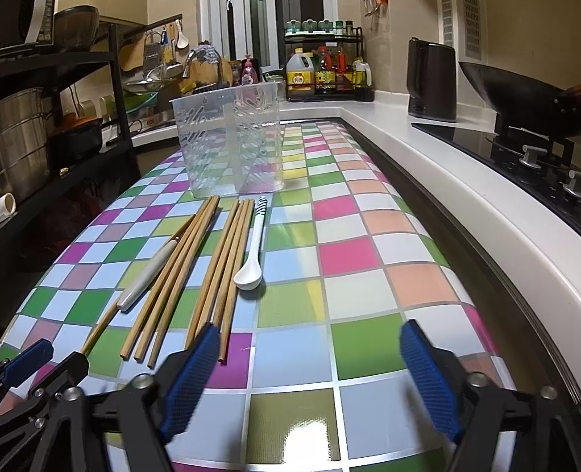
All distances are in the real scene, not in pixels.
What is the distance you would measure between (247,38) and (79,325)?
1631 millimetres

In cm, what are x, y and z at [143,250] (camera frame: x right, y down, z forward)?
(-17.1, 1.3, 28.5)

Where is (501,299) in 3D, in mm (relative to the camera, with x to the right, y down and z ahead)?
(187, 53, 186)

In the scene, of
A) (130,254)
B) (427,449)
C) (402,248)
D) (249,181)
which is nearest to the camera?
(427,449)

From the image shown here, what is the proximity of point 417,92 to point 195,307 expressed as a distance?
0.766 m

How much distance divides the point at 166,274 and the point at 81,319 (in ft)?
0.335

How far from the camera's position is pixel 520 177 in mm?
248

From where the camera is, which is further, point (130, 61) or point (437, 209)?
point (130, 61)

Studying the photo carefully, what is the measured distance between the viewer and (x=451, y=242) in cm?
25.5

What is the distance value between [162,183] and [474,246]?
503mm

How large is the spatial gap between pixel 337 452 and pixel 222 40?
5.850ft

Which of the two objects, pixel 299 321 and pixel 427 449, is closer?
pixel 427 449

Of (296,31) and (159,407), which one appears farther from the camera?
(296,31)

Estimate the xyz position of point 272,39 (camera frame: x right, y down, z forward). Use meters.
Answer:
(-0.122, -1.121, 1.261)

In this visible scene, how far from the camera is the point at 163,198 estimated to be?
0.412m

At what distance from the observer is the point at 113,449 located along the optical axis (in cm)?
10.1

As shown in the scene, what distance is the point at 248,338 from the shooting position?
0.571 ft

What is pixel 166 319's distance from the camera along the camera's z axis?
0.189 metres

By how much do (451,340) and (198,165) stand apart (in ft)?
1.215

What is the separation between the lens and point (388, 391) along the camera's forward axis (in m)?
0.125

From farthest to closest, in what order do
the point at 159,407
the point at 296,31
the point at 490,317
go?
the point at 296,31 > the point at 490,317 > the point at 159,407

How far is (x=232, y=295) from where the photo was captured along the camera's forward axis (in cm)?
20.6

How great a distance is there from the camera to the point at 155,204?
0.397 meters
